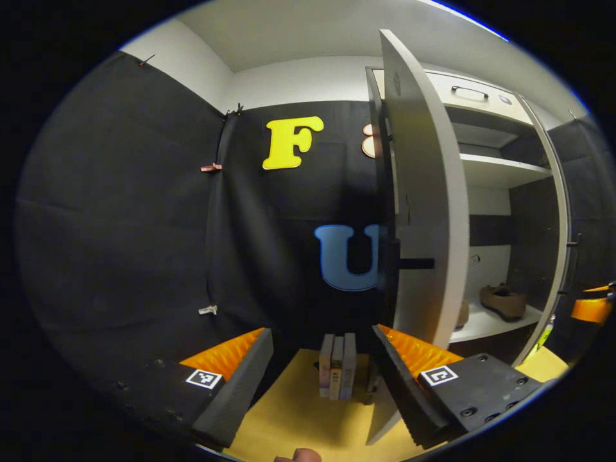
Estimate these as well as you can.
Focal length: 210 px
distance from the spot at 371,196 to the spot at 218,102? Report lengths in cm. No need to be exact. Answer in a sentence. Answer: The distance of the spot at 371,196 from the spot at 218,102 is about 117 cm.
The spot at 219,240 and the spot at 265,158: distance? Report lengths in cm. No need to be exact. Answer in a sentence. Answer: From the spot at 219,240 to the spot at 265,158 it is 48 cm.
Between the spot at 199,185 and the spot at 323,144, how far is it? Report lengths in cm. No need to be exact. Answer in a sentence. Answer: The spot at 323,144 and the spot at 199,185 are 60 cm apart.
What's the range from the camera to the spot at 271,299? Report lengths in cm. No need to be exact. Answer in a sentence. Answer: Looking through the camera, the spot at 271,299 is about 88 cm away.
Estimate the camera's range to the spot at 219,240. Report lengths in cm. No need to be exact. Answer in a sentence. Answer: Along the camera's viewing axis, the spot at 219,240 is 85 cm out.
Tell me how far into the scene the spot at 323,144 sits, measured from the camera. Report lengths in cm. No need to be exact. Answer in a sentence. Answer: Along the camera's viewing axis, the spot at 323,144 is 89 cm out.
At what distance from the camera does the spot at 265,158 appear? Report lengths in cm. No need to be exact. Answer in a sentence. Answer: The spot at 265,158 is at a depth of 91 cm.
